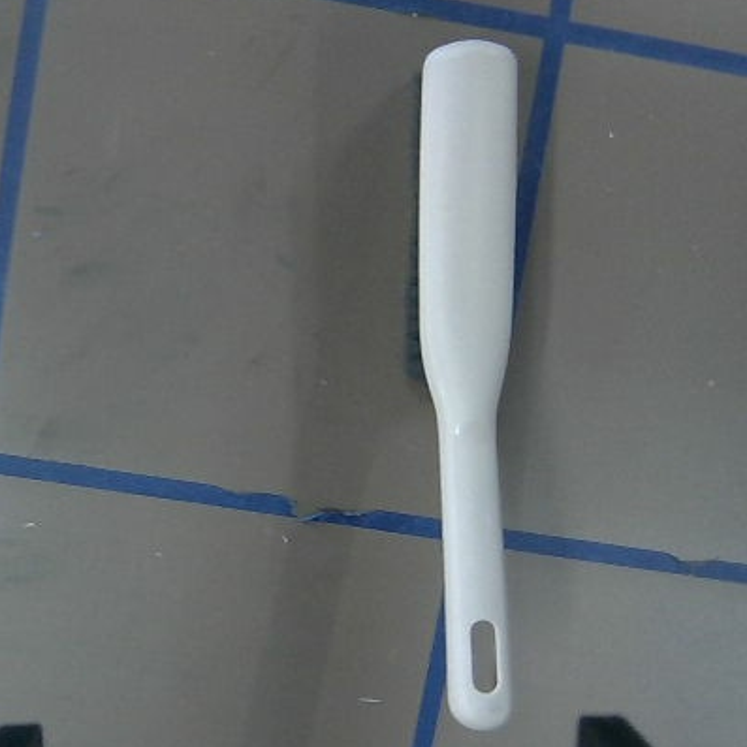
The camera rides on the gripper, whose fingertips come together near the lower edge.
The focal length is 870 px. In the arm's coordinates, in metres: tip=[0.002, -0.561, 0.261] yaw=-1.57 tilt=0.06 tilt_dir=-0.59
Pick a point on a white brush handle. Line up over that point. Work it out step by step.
White brush handle: at (469, 83)
Going straight down, the gripper lands at: (250, 521)
Gap right in the image ≈ 0.088 m
Gap up in the image ≈ 0.185 m
Image right, in the arm's axes = (cos(yaw), sin(yaw)) = (cos(-1.57), sin(-1.57)) = (0.001, -1.000)
Image up, in the arm's axes = (-sin(yaw), cos(yaw)) = (1.000, 0.001)
Move = gap right × image right + gap up × image up = 0.088 × (0.001, -1.000) + 0.185 × (1.000, 0.001) = (0.185, -0.088) m
Target = tip + move = (0.002, -0.561) + (0.185, -0.088) = (0.187, -0.649) m
Length of the move = √(0.185² + (-0.088)²) = 0.205 m
Already lined up (within 0.02 m)? 0.205 ≥ 0.02, so no
